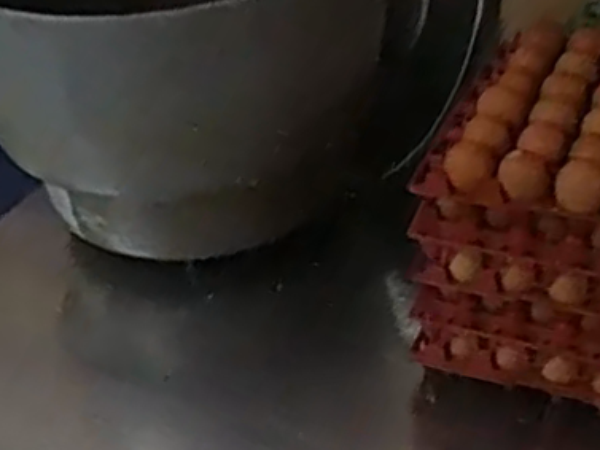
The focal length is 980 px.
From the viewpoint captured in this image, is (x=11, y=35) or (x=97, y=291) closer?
(x=11, y=35)

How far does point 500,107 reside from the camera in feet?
3.01

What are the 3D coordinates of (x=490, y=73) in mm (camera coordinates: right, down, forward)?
(193, -153, 986)

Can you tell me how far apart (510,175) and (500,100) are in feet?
0.45

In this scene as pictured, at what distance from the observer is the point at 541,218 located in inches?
32.70

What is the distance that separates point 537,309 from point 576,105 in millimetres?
191

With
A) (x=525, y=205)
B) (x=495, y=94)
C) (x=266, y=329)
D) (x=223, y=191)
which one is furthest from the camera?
(x=266, y=329)

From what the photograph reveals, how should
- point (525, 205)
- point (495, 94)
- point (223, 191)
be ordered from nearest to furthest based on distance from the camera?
point (525, 205)
point (495, 94)
point (223, 191)

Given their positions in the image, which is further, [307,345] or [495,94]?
[307,345]

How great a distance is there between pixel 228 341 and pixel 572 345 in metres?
0.45

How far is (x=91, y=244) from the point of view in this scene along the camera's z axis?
117.4 centimetres

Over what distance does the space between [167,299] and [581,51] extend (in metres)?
0.56

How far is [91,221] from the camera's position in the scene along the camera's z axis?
112.2 cm

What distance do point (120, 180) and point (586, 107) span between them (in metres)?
0.49

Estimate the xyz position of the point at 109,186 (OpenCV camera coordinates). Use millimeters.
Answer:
(-203, -41, 1066)

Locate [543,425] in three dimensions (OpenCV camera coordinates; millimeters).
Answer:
(237, 195, 943)

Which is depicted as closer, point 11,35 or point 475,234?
point 475,234

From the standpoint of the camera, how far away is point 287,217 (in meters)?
1.11

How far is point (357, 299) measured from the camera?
1159 millimetres

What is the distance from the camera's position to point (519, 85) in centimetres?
92.1

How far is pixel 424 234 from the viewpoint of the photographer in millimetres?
892

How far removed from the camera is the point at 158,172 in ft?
3.47

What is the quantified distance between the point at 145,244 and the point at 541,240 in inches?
18.69
